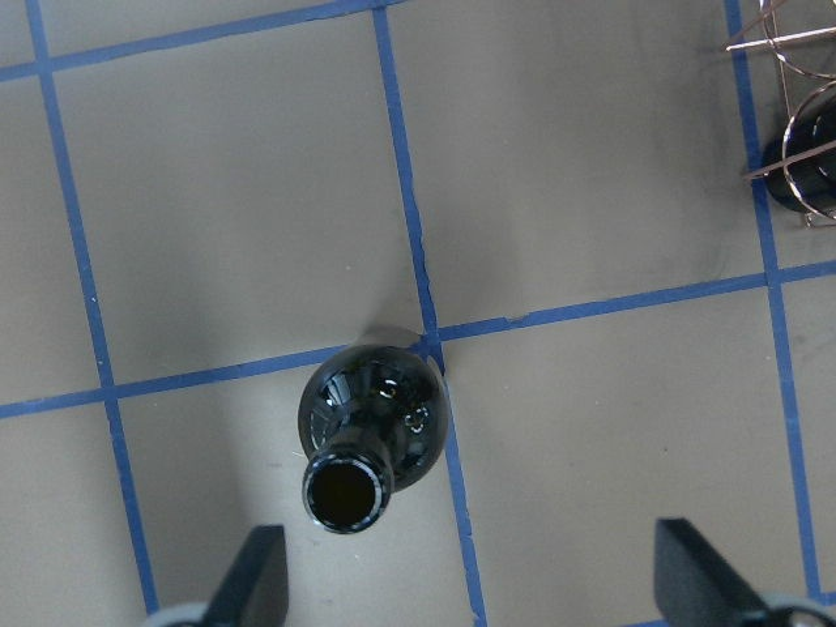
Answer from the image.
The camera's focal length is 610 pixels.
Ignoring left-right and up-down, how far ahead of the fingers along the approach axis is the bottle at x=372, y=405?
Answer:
Estimated 103 mm.
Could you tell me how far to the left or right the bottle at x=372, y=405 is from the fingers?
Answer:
About 33 mm left, I think.
